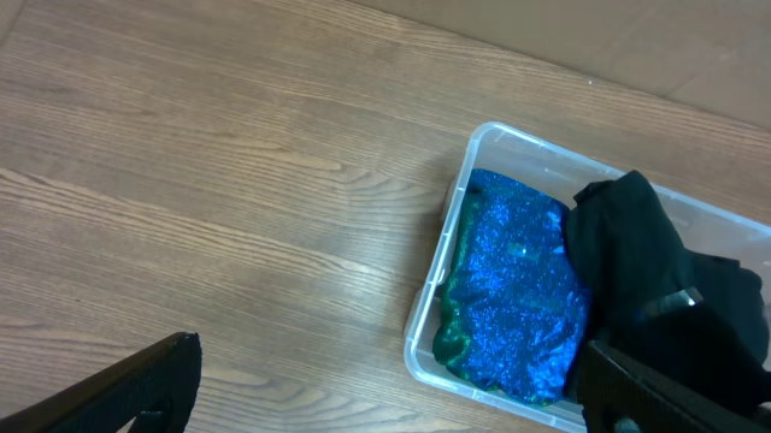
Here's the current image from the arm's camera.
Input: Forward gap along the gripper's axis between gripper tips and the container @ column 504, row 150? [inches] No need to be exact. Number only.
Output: 14
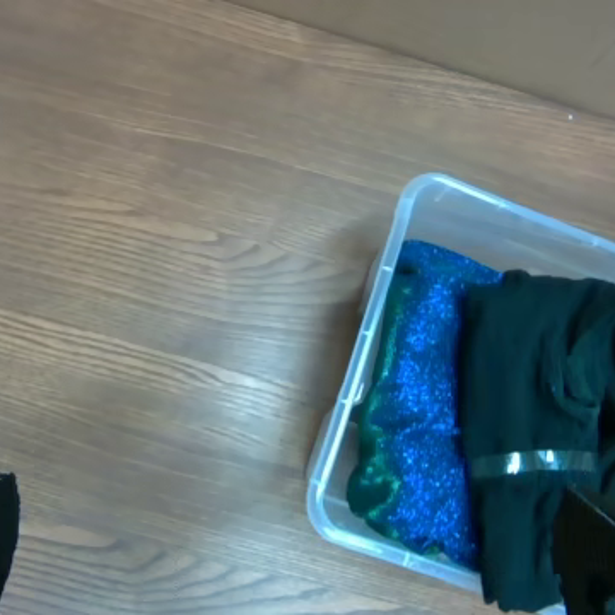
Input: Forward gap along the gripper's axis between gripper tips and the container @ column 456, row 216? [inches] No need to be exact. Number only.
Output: 14
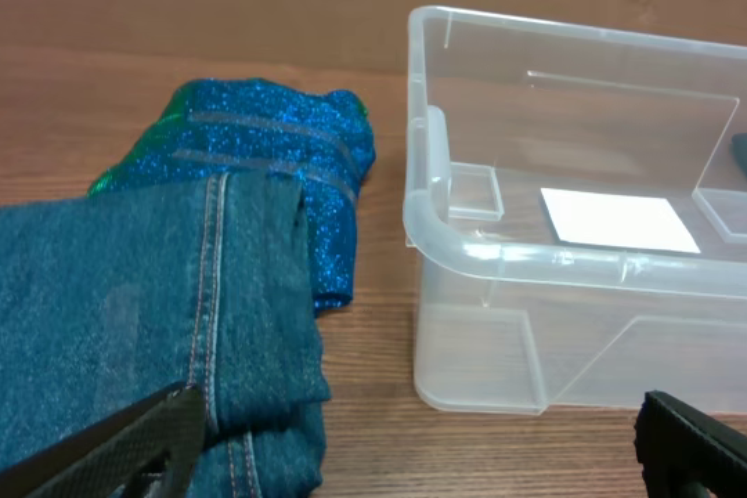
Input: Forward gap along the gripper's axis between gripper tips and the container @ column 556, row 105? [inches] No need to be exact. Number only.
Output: 13
